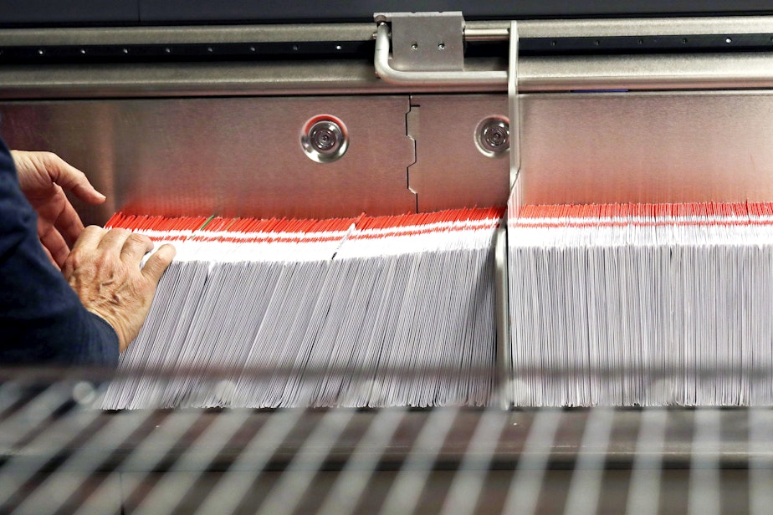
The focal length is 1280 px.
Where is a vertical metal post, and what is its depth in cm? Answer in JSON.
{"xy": [501, 242], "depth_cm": 97.1}
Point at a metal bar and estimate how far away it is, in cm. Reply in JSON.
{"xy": [427, 76], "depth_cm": 106.3}
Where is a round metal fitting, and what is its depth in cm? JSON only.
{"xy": [325, 139], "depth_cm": 110.9}
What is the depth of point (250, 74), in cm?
110.1
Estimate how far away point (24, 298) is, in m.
0.884
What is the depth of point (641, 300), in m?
0.955
